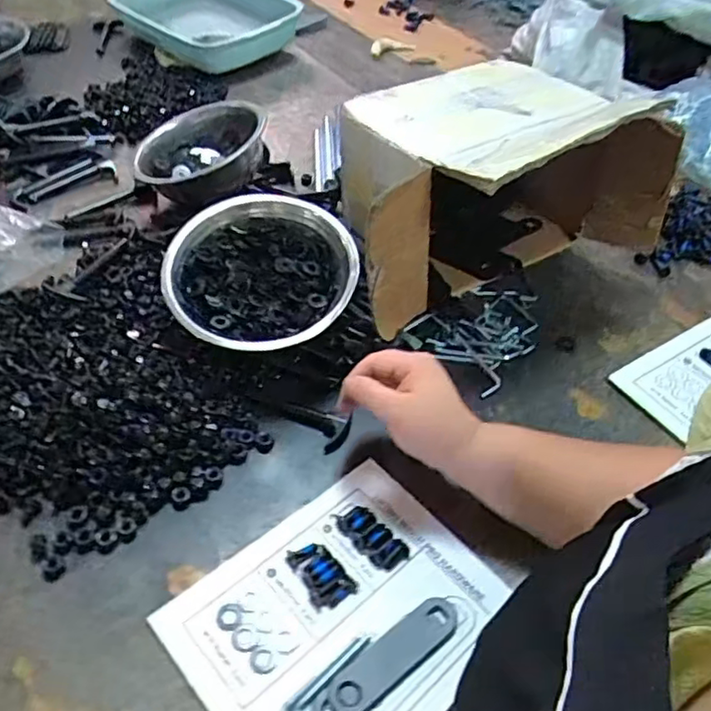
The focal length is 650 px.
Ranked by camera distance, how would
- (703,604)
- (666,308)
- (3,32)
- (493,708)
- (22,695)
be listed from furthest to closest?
(3,32) → (666,308) → (22,695) → (493,708) → (703,604)

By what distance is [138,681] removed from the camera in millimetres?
458

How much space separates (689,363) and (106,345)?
0.608 meters

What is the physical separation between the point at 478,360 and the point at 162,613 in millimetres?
386

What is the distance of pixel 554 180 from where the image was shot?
783 millimetres

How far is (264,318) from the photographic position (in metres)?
0.649

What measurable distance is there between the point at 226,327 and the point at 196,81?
665 millimetres

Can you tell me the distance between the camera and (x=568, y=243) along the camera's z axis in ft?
2.603

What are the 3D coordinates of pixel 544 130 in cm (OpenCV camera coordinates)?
(18.2, -21.7, 62.3)

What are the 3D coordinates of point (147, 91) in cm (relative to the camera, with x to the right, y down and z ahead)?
(-33.0, -42.0, 102.9)

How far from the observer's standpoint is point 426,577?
51.4 centimetres

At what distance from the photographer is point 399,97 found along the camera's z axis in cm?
71.0

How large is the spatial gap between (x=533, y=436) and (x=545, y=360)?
0.644 ft

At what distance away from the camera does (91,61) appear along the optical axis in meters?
1.223

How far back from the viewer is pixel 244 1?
122.1cm

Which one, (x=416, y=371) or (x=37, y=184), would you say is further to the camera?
(x=37, y=184)

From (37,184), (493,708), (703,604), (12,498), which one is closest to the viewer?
(703,604)

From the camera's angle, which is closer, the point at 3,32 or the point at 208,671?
the point at 208,671

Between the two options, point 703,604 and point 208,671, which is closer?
point 703,604

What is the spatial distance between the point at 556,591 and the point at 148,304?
512mm

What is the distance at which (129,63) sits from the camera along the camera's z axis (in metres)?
1.147

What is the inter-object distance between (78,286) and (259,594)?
0.411m

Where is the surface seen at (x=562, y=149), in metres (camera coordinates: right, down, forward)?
(0.180, -0.179, 0.564)
